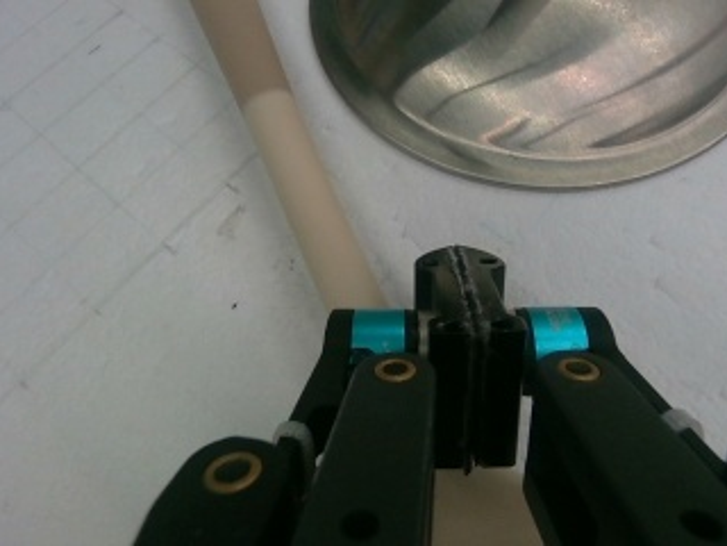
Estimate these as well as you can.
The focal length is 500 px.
**Question:** How much extra distance from the camera does point 187,58 have compared with point 280,349? (in millimetres)
**Answer:** About 38 mm.

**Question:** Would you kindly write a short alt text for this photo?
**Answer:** A black gripper with blue-green accents is closed above a white surface, near a beige rod and a shiny silvery object.

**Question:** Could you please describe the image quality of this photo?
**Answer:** The photo is slightly soft and grainy, with fairly muted lighting.

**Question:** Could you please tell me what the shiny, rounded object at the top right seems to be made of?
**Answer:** Silvery metal

**Question:** Hey, which is nearer the camera, point 587,494 or the spot near 287,137?
**Answer:** Point 587,494.

